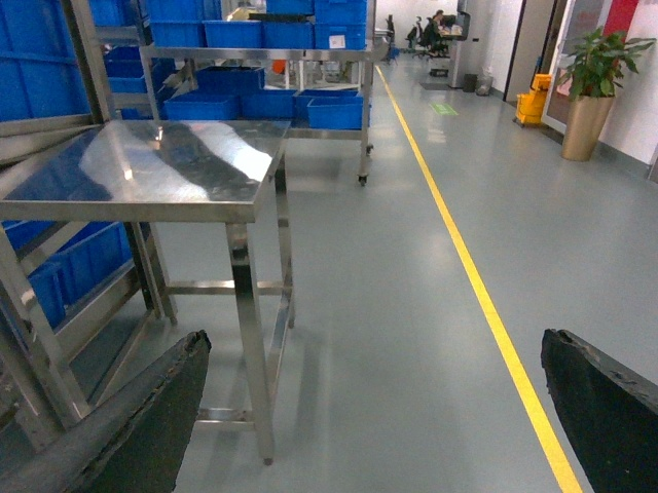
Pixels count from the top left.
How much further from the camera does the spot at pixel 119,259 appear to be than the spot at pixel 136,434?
144.1cm
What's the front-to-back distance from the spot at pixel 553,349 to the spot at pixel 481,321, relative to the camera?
158.2cm
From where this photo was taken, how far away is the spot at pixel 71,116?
115.7cm
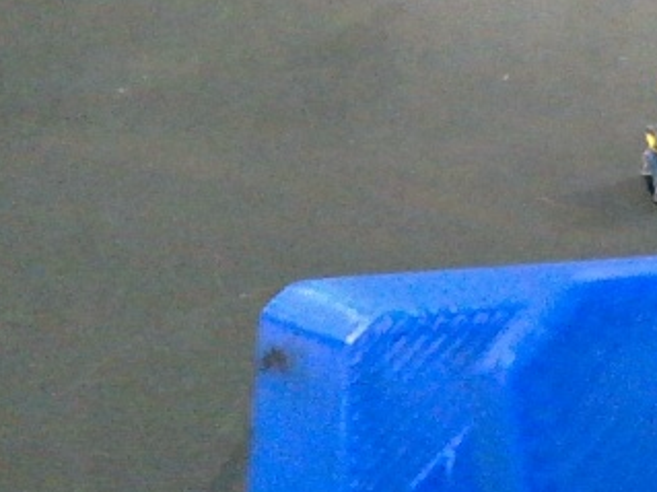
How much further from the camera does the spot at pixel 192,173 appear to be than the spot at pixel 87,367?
12.1cm
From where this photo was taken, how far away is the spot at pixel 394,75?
63.3cm
